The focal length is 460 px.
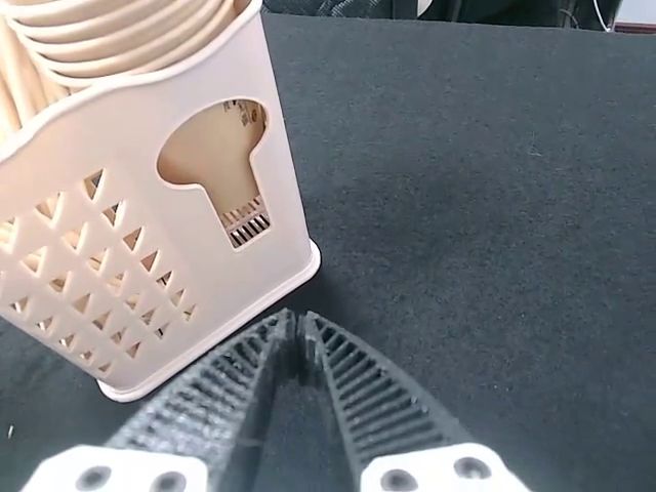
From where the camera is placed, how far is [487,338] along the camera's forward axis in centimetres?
22.8

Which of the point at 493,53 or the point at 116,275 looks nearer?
the point at 116,275

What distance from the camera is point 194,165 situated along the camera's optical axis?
18.5 centimetres

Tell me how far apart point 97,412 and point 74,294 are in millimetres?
90

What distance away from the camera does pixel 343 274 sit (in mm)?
261

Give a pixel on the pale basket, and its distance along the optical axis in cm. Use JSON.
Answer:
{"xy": [154, 237], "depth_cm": 18.8}

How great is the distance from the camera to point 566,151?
0.289 meters

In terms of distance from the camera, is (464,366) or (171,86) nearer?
(171,86)

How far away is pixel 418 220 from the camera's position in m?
0.275

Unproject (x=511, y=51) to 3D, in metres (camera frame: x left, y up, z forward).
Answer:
(-0.142, 0.141, 0.351)

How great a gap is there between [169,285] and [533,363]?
0.561 ft

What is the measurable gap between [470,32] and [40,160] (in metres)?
0.339

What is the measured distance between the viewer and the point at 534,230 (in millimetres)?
259

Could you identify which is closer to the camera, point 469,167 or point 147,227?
point 147,227

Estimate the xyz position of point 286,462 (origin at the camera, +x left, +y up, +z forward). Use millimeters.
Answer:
(16, -100, 208)

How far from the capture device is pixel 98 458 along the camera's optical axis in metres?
0.076

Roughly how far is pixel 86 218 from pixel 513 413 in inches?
7.57

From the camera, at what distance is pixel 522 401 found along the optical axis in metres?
0.209
